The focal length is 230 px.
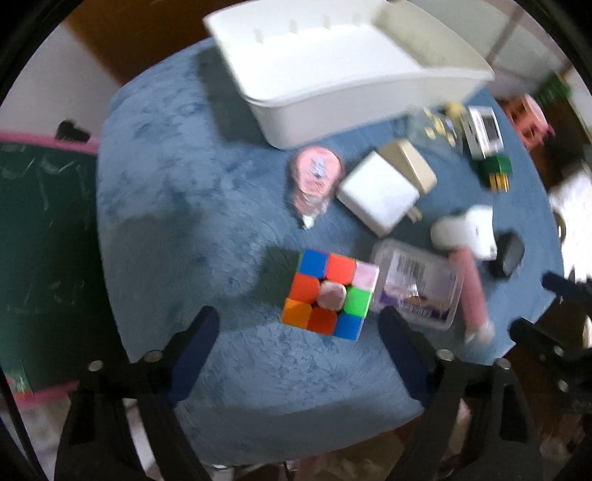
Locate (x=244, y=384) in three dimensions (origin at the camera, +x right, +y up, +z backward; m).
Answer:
(-0.052, -0.136, -0.192)

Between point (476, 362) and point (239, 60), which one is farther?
point (476, 362)

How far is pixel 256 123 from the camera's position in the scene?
0.739ft

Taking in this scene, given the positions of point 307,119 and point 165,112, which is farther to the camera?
point 165,112

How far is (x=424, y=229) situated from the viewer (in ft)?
0.66

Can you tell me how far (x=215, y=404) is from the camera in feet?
0.62

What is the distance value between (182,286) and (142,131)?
0.23 metres

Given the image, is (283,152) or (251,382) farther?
(283,152)

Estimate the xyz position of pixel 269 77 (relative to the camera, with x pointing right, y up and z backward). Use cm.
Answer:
(-2.1, 13.1, -13.8)

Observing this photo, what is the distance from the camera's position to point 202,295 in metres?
0.20

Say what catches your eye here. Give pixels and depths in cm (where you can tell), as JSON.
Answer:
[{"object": "white charger", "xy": [377, 192], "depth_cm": 17.9}, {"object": "colourful puzzle cube", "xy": [329, 293], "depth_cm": 14.8}, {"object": "blue table", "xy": [166, 192], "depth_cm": 22.1}, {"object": "clear plastic box", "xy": [418, 281]}, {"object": "green chalkboard", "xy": [37, 229]}, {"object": "white bin", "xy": [343, 85], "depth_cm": 13.7}]

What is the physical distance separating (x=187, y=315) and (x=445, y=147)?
32.2 cm

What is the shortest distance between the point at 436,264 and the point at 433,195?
83 millimetres

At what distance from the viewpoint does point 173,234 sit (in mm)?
214

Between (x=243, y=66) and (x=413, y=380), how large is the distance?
0.23m

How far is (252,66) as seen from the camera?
14.0 centimetres

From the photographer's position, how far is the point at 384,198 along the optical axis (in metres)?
0.18

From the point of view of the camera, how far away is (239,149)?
0.727 ft
